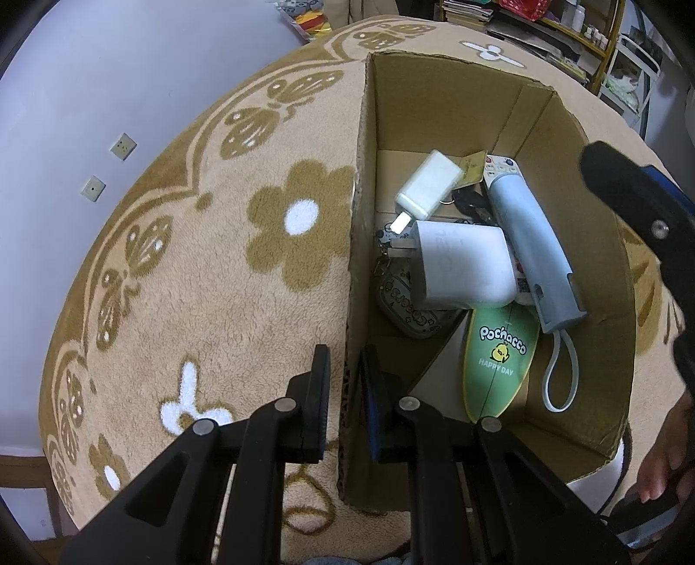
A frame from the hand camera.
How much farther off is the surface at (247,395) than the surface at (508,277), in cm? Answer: 5.0
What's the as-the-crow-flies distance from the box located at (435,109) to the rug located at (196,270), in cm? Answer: 24.5
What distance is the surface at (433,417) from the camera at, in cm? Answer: 6.8
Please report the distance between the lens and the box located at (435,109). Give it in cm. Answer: 16.3
